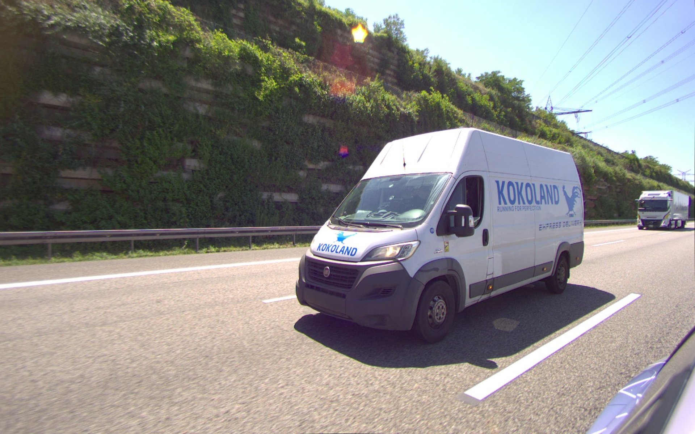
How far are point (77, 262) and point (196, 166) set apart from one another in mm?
6977

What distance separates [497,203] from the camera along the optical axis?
16.5 feet

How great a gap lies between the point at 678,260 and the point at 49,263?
60.0 ft

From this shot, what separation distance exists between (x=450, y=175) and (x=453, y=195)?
1.61 ft

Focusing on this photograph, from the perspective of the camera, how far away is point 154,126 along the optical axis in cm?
1450

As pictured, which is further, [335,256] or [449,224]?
[335,256]

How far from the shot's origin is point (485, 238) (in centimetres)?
476

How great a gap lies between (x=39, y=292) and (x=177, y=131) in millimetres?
10079

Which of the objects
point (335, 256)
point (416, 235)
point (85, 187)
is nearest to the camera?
point (416, 235)

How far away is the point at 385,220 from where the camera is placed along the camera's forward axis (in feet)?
16.7

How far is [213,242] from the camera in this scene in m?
14.6

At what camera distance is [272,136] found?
17.9 m

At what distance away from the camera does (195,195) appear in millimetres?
15005

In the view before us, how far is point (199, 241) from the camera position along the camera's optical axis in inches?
557

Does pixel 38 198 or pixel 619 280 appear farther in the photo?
pixel 38 198

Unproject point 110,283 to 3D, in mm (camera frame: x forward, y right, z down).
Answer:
(6970, -4500, 1321)

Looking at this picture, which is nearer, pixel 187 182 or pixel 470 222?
pixel 470 222

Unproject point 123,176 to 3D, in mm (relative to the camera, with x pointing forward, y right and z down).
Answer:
(13669, -8341, -1323)

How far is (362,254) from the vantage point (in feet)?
15.8

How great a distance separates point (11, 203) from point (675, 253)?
75.7ft

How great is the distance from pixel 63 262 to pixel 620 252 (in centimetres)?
1825

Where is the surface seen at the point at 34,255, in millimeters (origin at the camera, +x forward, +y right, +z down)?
(10769, -9250, 1229)

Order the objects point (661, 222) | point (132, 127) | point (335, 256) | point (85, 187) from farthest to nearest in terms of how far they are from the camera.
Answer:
1. point (661, 222)
2. point (132, 127)
3. point (85, 187)
4. point (335, 256)
